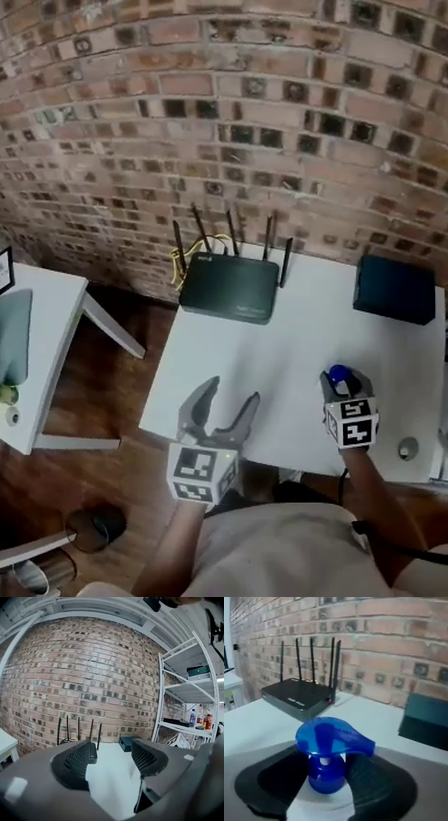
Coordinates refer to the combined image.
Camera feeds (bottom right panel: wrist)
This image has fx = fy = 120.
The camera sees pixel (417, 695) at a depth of 35 cm.
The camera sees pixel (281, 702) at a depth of 35 cm.
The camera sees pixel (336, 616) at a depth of 38 cm.
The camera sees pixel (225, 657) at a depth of 100 cm.
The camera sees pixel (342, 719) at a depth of 36 cm.
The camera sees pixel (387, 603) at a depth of 27 cm.
